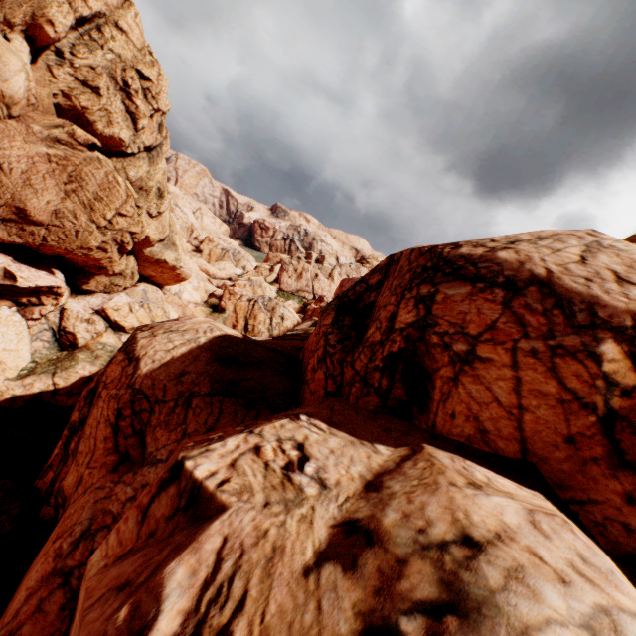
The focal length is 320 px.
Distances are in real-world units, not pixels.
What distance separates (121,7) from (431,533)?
133 ft

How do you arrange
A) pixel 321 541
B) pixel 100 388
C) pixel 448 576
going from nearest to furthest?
pixel 448 576 → pixel 321 541 → pixel 100 388

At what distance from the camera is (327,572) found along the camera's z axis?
13.3ft

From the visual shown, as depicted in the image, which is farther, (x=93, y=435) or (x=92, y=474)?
(x=93, y=435)

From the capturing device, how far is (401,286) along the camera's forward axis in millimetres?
10211

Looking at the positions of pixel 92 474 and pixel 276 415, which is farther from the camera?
pixel 92 474

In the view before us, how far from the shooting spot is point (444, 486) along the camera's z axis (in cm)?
518

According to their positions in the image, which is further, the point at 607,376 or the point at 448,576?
the point at 607,376

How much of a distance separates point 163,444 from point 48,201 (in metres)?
22.6

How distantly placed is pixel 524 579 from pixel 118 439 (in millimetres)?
14455

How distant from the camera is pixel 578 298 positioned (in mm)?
7004

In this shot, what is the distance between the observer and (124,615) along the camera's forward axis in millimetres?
3748

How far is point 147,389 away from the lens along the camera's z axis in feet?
44.1

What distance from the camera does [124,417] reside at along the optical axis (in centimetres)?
1324

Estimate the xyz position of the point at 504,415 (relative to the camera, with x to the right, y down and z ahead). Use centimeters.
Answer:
(413, 217, 704)

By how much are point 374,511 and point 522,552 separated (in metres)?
1.98

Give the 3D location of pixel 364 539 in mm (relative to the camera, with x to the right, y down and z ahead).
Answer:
(649, 3107, 4469)

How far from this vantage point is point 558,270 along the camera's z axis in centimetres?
768

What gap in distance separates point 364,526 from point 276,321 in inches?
1626

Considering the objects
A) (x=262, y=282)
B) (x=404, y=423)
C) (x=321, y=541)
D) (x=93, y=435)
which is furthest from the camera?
(x=262, y=282)

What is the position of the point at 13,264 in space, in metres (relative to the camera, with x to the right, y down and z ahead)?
(-23.75, -4.15, 24.80)

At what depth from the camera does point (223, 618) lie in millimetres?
3699

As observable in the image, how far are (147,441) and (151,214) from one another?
88.3ft
